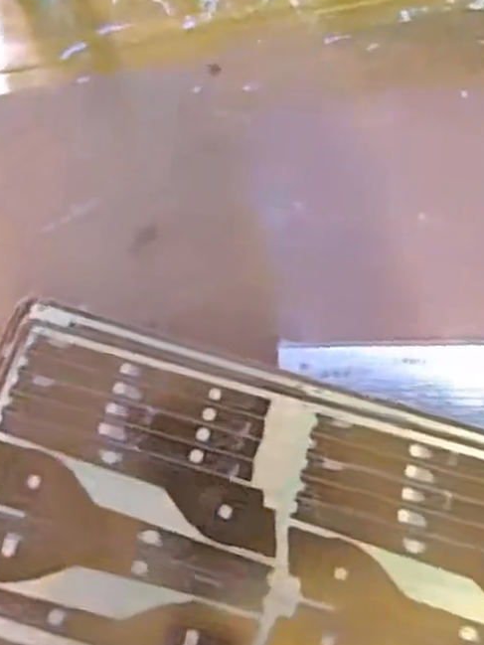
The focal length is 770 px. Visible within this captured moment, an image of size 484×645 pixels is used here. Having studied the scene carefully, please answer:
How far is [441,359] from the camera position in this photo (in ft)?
2.218

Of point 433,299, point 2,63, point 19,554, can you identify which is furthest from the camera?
point 2,63

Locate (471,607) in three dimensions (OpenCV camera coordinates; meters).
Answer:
(0.147, 0.183, 0.513)

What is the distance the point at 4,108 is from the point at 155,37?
0.626 ft

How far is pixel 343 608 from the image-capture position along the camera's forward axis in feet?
1.668

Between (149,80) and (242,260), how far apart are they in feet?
0.664

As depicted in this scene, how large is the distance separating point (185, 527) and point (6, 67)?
507 millimetres

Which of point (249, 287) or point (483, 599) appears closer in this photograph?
point (483, 599)

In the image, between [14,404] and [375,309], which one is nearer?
[14,404]

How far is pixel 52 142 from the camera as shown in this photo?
68.8cm

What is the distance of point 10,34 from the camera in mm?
776

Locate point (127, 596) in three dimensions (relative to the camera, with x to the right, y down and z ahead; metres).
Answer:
(-0.074, 0.175, 0.503)

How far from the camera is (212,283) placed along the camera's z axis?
0.716m

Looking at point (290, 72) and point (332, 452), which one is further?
point (290, 72)

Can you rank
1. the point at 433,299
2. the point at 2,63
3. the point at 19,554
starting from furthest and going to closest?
the point at 2,63
the point at 433,299
the point at 19,554

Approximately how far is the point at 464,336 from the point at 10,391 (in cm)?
39.0

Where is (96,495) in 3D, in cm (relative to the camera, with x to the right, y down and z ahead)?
(-9.8, 11.6, 52.5)

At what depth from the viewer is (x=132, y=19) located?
784 mm

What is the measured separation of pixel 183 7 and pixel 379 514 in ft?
1.796

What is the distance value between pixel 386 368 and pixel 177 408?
0.202 m

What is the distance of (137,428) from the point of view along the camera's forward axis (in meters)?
0.542

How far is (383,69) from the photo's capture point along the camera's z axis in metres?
0.783

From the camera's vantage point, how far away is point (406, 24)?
812 millimetres
